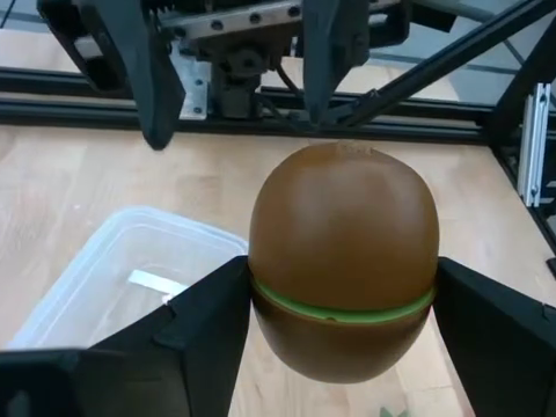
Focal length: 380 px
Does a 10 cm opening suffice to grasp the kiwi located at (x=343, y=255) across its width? Yes.
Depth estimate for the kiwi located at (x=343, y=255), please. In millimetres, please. 81 mm.
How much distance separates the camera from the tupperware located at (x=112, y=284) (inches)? 12 in.
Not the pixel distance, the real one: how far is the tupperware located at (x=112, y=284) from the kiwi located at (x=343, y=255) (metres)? 0.29 m.
